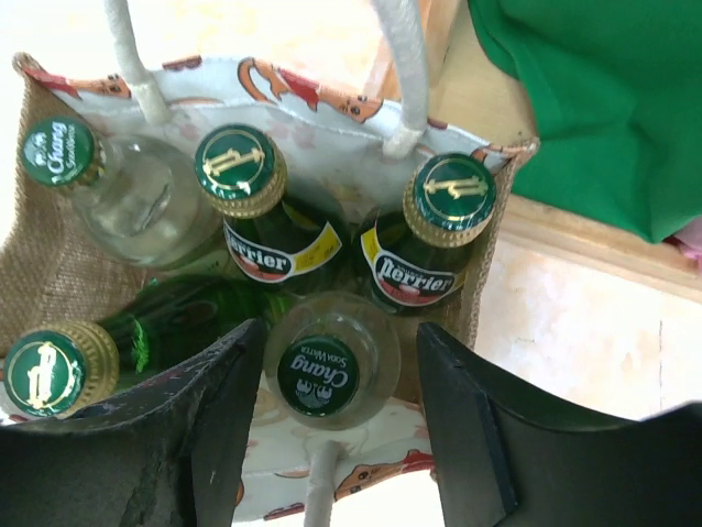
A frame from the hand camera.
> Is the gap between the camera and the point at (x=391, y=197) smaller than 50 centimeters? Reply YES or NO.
YES
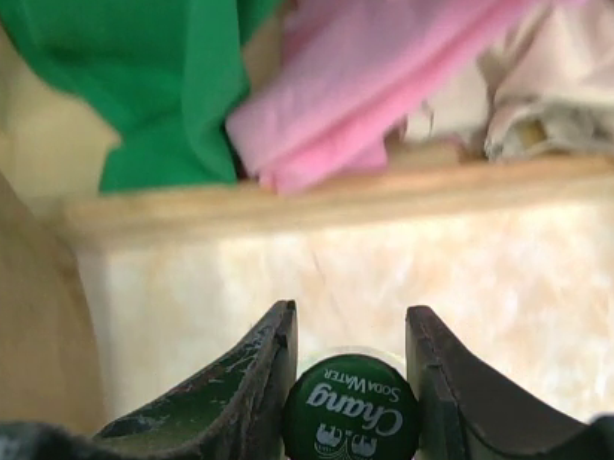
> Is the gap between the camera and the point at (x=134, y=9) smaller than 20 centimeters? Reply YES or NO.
NO
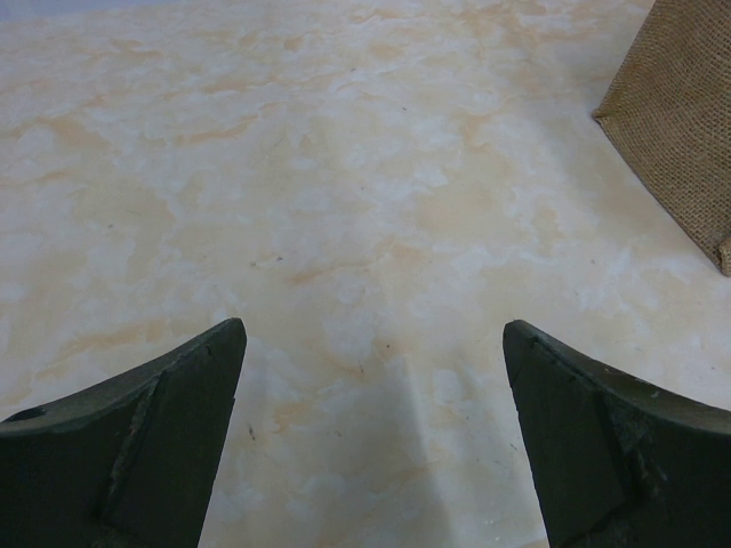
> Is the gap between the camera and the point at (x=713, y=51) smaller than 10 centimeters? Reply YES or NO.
NO
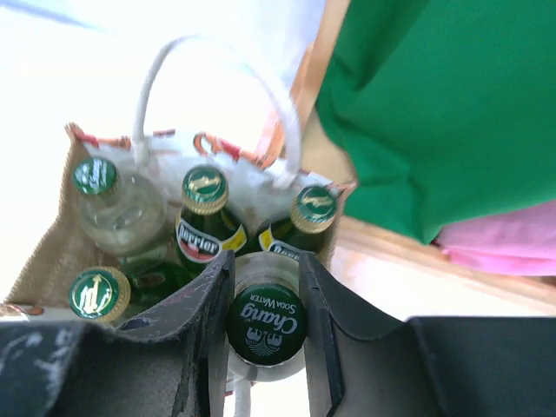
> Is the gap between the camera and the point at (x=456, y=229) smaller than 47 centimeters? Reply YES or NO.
YES
